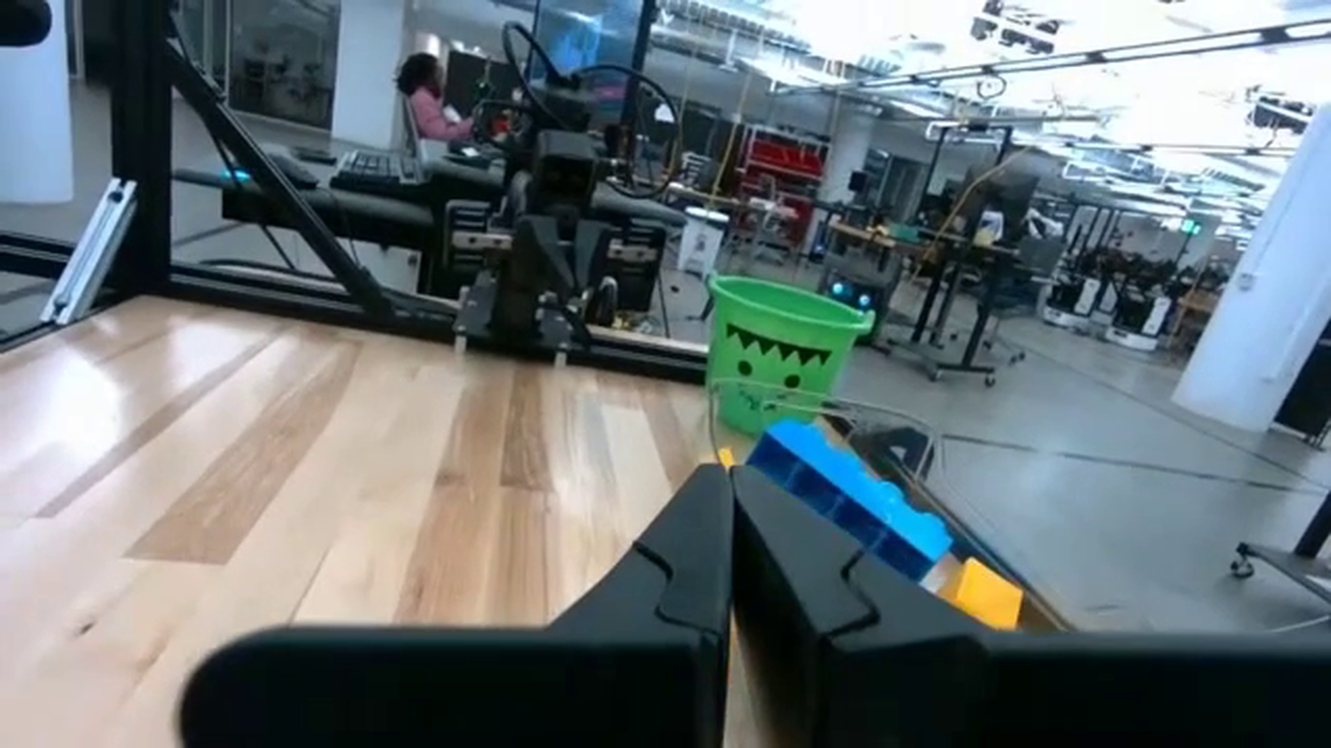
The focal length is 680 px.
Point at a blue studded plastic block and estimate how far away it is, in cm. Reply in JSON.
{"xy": [816, 468], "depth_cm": 42.3}
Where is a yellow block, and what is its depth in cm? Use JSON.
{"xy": [982, 593], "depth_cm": 35.4}
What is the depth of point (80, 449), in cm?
40.6
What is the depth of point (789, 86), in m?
5.541
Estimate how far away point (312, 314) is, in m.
0.702
